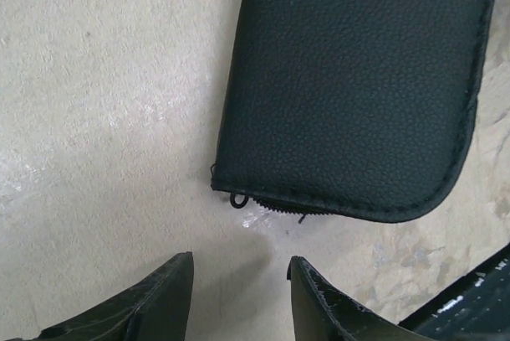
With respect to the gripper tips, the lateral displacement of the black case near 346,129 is 4 centimeters to the right.
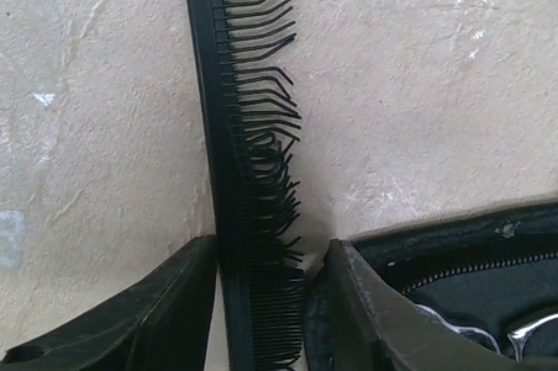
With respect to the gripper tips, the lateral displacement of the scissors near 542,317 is 8 centimeters to the right.
